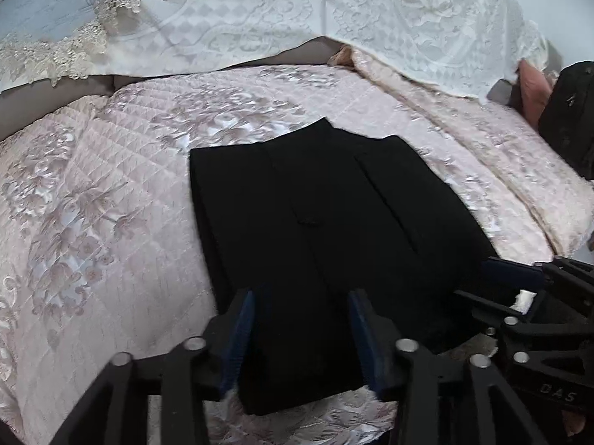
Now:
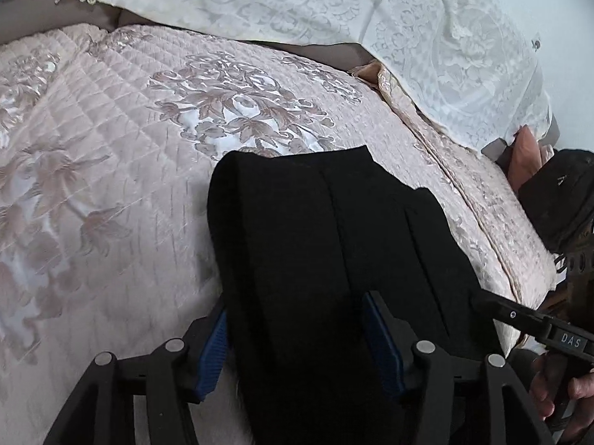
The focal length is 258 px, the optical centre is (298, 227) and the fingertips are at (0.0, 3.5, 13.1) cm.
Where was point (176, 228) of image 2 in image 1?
[176, 213]
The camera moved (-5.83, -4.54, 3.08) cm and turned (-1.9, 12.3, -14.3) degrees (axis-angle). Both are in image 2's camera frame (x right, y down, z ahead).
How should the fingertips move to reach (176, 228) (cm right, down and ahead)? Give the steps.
Same point in image 1: (176, 213)
Lens distortion: too large to triangulate
Depth by eye ≈ 12.7 cm
Right of the camera ≈ -6.5 cm
Down from the camera ≈ 0.1 cm
Offset = (right, down, depth) - fingertips = (-6.5, 0.1, 12.7) - (0.0, 3.5, 13.1) = (-6.5, -3.4, -0.4) cm
Between the fingers? no
